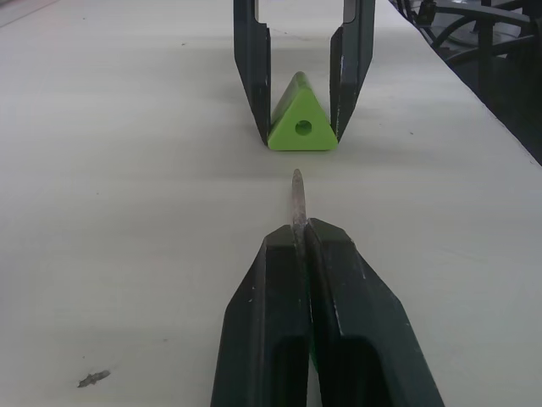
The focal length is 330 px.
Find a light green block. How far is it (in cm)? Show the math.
Location: (300, 125)
Edges: (302, 73), (302, 150)
Span in the image = 150 - 73 = 77 px
Physical span ~ 3.7 cm
Distance from the camera = focal length * physical span / span in the image = 330 * 3.7 / 77 = 15.9 cm
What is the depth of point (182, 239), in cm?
11.9
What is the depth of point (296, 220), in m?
0.121
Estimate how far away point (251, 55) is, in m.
0.139
